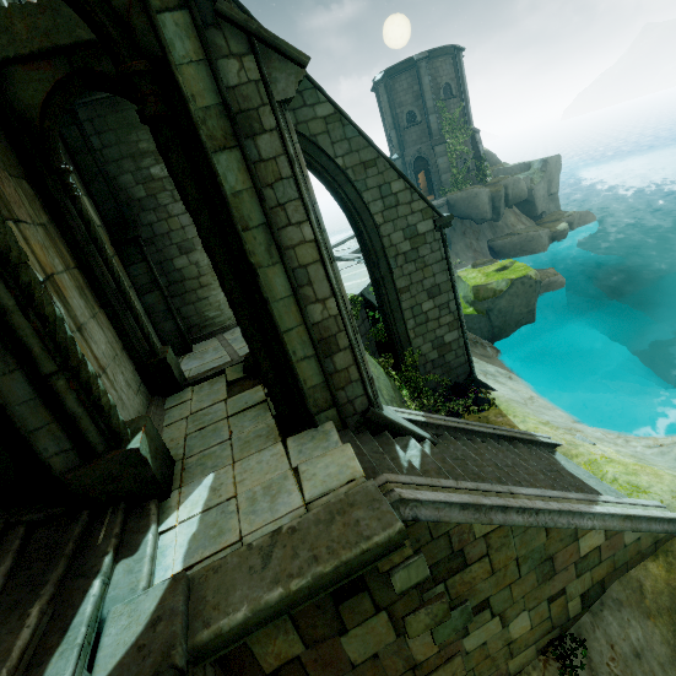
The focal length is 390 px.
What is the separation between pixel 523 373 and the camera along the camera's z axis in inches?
583

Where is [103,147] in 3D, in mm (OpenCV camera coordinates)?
(-6749, -5494, 11489)

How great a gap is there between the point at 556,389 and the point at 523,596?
9.77 metres

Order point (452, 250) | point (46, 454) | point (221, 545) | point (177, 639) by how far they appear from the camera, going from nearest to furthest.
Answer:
point (177, 639)
point (221, 545)
point (46, 454)
point (452, 250)

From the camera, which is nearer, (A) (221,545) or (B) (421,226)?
(A) (221,545)

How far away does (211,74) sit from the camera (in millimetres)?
4643

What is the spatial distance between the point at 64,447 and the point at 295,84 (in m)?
5.53

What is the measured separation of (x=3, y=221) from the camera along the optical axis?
4628 millimetres

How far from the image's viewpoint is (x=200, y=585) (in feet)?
13.5

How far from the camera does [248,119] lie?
4.93 meters

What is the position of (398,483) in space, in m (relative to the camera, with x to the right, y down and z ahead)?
(0.75, 1.81, 4.86)

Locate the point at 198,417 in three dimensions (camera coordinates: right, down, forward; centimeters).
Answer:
(-276, 157, 786)

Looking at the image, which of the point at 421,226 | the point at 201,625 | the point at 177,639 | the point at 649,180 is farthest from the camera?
the point at 649,180

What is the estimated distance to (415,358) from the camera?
36.6ft

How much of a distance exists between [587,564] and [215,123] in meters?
8.09

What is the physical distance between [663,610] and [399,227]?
8.89 meters

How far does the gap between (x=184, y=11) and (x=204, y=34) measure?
0.91 feet

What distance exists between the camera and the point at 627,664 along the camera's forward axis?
5861 millimetres

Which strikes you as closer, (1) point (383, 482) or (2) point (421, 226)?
(1) point (383, 482)

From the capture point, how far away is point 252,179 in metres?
5.05

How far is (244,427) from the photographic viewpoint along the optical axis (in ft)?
22.9

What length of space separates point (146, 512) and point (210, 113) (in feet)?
17.1

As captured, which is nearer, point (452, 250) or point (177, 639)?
point (177, 639)
